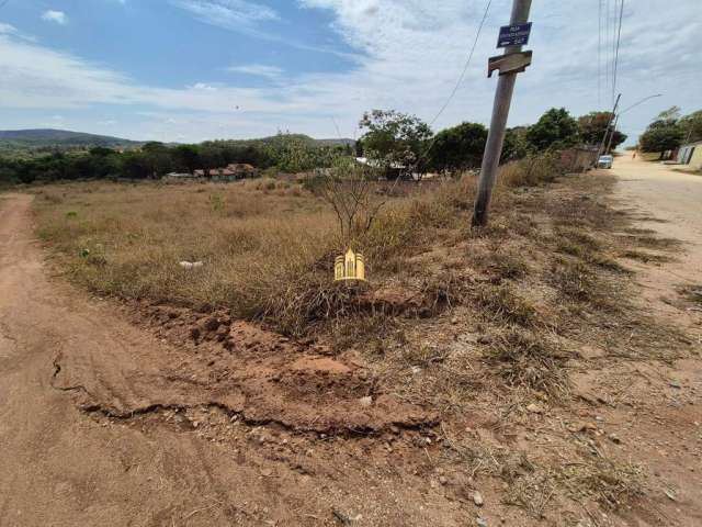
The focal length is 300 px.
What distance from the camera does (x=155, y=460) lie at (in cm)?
173

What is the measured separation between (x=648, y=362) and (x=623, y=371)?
0.78 feet

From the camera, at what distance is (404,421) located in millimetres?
1771

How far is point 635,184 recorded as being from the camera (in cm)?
1180

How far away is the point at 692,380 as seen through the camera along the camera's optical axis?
1.90m

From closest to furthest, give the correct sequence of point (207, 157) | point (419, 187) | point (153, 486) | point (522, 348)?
1. point (153, 486)
2. point (522, 348)
3. point (419, 187)
4. point (207, 157)

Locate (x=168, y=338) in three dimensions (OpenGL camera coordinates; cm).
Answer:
(-177, -73, -294)

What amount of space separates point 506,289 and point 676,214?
637cm

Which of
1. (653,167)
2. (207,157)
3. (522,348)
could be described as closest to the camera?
(522,348)

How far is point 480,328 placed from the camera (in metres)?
2.43

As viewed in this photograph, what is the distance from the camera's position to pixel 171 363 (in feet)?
8.45

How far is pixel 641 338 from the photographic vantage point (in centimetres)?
227

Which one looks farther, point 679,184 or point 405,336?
point 679,184

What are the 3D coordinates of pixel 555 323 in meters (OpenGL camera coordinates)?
(1.65, -0.48, -2.45)

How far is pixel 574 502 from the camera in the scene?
1307 millimetres

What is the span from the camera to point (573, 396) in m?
1.83

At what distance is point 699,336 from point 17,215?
60.7 feet

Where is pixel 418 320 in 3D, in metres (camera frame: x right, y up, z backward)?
(0.59, -0.49, -2.65)

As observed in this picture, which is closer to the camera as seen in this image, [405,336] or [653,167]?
[405,336]

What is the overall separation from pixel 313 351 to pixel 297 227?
126 inches

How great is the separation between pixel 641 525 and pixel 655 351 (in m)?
1.41

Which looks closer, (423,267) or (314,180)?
(423,267)

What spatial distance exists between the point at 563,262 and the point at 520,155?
11913 millimetres
